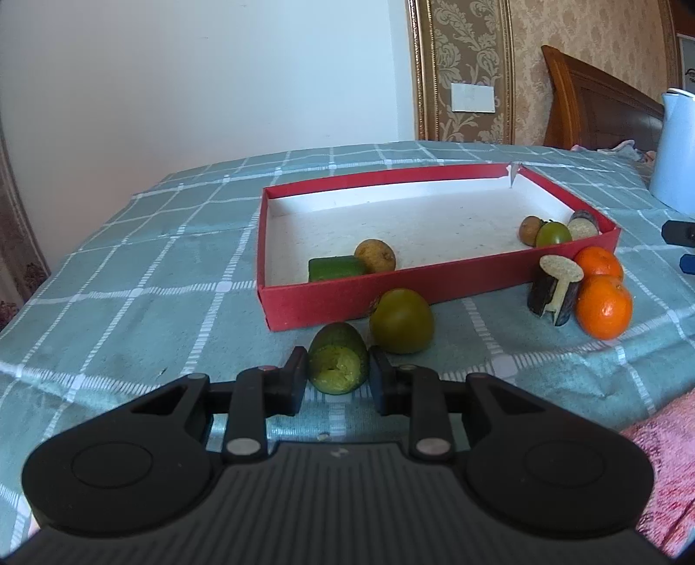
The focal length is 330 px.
Prompt: I need the actual distance from the round green fruit at (402, 320) to the spot at (426, 37), not the on-screen one. I need it in cm. Reply in plain English.
Response: Roughly 86.8 cm.

Prompt: what is distance of the round green fruit at (402, 320) to the camera
I need it in cm. Reply in plain English.
Response: It's 16.2 cm away.

Prompt: As seen in the photo, which lies farther from the camera: the small brown fruit at (531, 229) or the green chunk at (335, 267)? Reply in plain English.
Response: The small brown fruit is further away.

Prompt: Report the depth value at the spot at (318, 143). I need it in cm. Reply in plain English.
Response: 84.9 cm from the camera.

Prompt: Looking at this photo, is the red tray at (348, 300) farther from the camera than the spot at (155, 481)? (yes/no)
Response: yes

Prompt: The spot at (426, 37) closer than the spot at (236, 176)? (yes/no)
Response: no

Prompt: Along the viewing direction, how far away is the spot at (344, 179) (cm)? Reply in plain English.
Response: Roughly 33.9 cm.

Prompt: What's the z-distance of the spot at (267, 18) from the camera (cm)? Reply in plain English.
Response: I'd say 63.1 cm.

